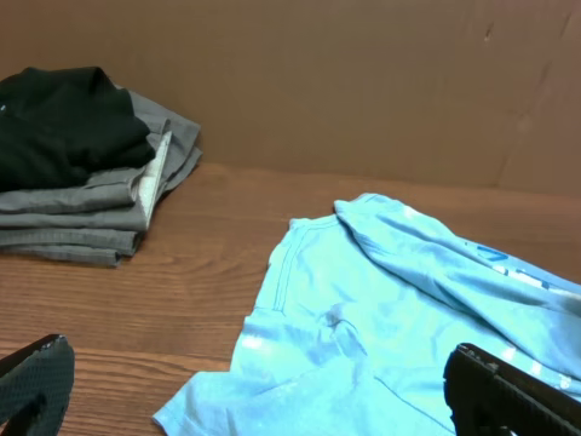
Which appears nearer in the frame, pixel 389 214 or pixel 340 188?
pixel 389 214

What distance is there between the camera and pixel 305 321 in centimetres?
34.0

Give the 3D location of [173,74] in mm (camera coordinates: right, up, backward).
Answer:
(-162, 198, -534)

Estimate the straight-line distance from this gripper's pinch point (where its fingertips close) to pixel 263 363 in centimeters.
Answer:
21.4

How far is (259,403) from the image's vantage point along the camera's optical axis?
266 millimetres

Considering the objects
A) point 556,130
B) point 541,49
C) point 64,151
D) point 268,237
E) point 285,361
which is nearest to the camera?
point 285,361

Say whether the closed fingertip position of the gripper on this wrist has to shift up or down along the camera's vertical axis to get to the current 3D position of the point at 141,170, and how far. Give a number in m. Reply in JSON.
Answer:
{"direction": "up", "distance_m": 0.087}

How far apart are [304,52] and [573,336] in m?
0.43

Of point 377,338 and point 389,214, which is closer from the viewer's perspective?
point 377,338

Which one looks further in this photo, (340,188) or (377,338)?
(340,188)

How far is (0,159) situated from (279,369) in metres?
0.31

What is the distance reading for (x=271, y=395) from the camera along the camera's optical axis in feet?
0.90

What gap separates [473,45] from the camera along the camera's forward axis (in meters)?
0.54

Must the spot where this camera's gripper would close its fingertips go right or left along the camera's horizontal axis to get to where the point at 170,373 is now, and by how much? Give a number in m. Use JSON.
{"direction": "left", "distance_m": 0.079}

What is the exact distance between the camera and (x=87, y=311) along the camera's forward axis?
12.33 inches

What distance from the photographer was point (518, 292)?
398mm

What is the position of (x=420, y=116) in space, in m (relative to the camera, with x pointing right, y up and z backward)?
(0.188, 0.147, -0.585)

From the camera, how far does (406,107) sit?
0.58 m

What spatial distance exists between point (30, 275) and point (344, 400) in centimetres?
29.1

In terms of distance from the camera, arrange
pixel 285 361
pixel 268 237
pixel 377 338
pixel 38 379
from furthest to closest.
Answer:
pixel 268 237 > pixel 377 338 > pixel 285 361 > pixel 38 379

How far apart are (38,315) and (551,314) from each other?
46.3 centimetres

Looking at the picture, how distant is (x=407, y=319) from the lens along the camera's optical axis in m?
0.36

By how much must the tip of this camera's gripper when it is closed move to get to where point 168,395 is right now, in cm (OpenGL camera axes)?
(-7.5, -8.7, -16.7)

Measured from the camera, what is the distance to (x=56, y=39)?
50.2cm

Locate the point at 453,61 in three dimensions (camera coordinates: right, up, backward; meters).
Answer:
(0.219, 0.212, -0.547)

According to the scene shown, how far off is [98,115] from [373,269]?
0.34m

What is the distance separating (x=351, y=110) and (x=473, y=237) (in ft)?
0.78
